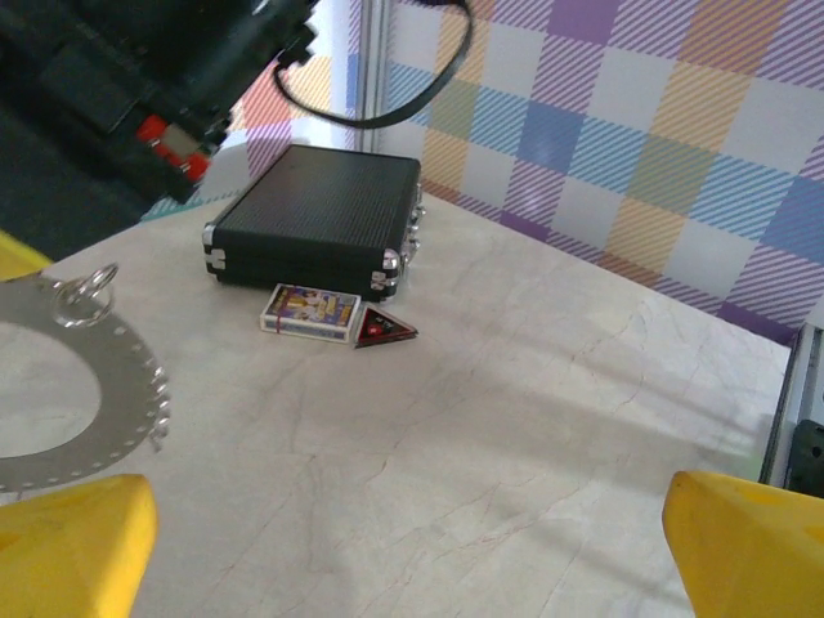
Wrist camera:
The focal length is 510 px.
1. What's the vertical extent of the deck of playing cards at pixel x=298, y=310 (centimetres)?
1.9 cm.
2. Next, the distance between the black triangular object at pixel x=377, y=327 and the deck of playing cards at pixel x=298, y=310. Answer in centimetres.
8.1 cm.
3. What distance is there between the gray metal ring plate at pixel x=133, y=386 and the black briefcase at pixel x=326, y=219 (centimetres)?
35.6 cm.
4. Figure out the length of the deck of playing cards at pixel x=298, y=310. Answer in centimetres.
8.7 cm.
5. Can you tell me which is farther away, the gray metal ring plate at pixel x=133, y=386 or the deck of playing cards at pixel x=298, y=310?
The deck of playing cards.
